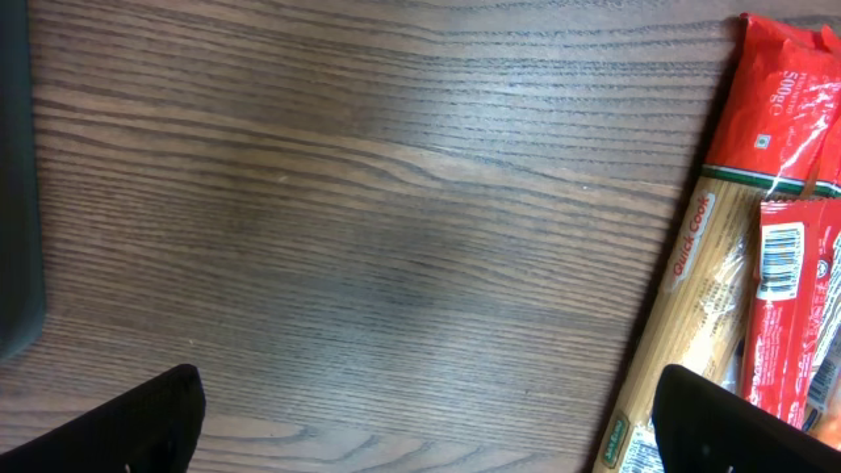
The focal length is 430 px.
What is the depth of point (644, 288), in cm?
22.3
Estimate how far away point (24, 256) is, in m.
0.202
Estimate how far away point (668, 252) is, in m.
0.218
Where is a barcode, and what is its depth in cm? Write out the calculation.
Position in the image: (781, 264)
Endpoints: (778, 299), (784, 223)
Apparent size = sqrt((784 - 778)^2 + (299 - 223)^2) = 76 px
True size: about 3.3 cm
Distance from the camera = focal length * true size / apparent size = 430 * 3.3 / 76 = 18.7 cm
